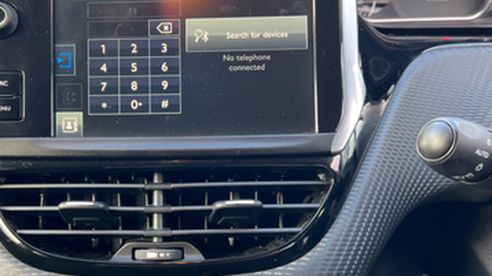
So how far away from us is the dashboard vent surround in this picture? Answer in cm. The dashboard vent surround sits about 58.8 centimetres away.
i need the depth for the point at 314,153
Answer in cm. Close to 59.6 centimetres.
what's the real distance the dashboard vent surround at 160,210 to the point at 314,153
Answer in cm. About 9.9 centimetres.
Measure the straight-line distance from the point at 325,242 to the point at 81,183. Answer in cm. It's about 15.2 centimetres.
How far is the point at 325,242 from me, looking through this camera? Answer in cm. 60.2 centimetres.
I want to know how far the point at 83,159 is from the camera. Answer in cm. Its depth is about 59.5 centimetres.
